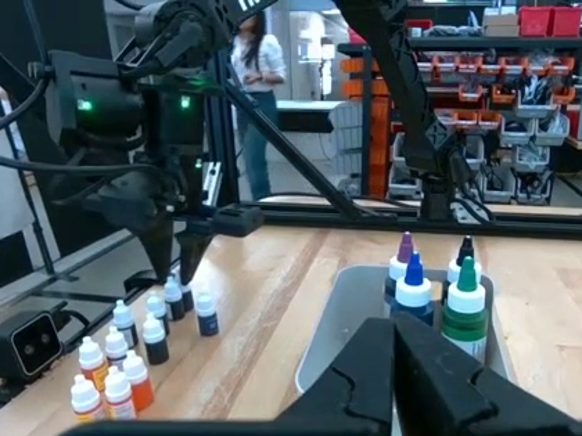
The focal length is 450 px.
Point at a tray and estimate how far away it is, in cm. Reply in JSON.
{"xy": [355, 303], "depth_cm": 42.7}
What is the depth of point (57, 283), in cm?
241.4
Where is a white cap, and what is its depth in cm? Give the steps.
Location: (85, 393)
Edge pixels: (85, 377), (85, 411)
Apparent size = 411 - 377 = 34 px
Real size ≈ 2.5 cm
Distance from the camera = focal length * real size / apparent size = 450 * 2.5 / 34 = 33.1 cm
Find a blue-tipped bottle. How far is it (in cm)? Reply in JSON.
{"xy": [408, 296], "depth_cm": 34.5}
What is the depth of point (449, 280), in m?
0.375
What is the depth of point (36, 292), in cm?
229.6
